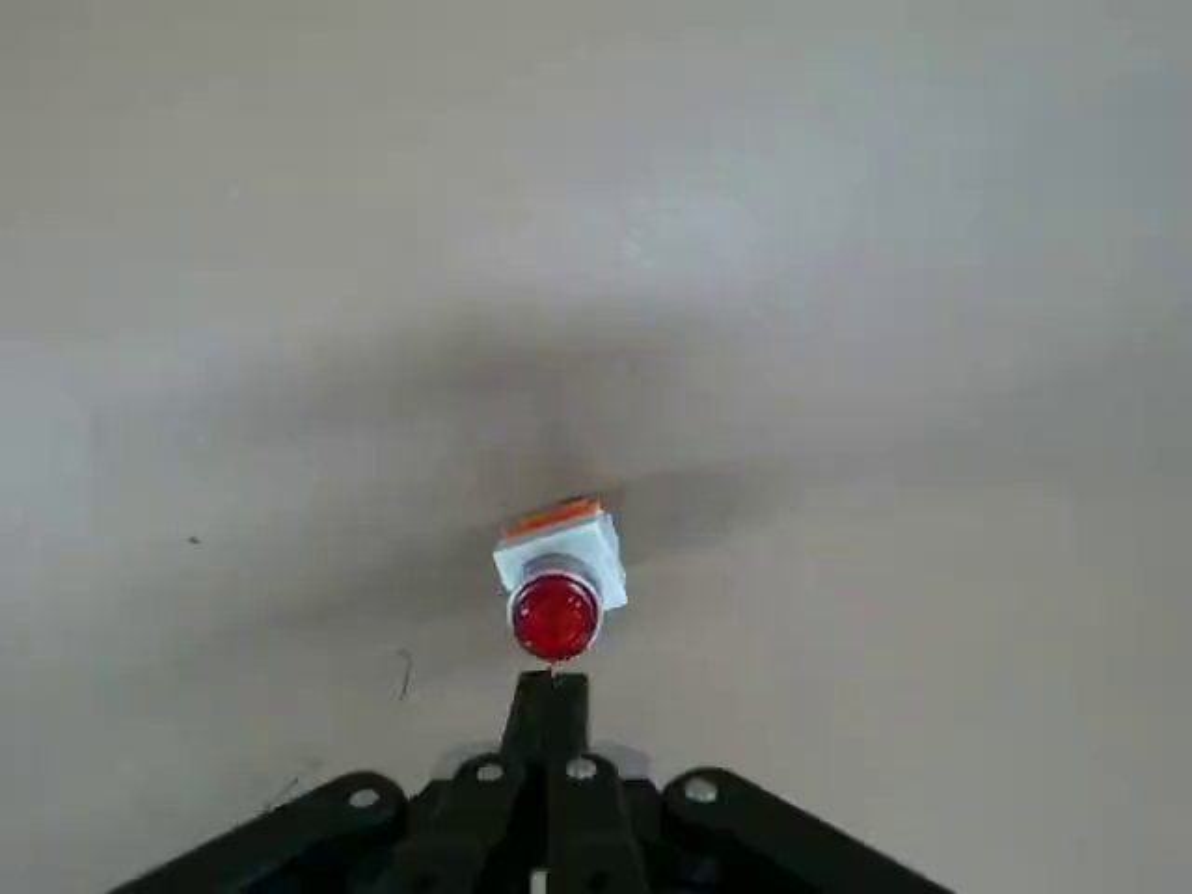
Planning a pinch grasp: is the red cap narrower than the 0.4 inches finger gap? No.
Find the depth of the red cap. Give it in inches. Around 7.9 inches.
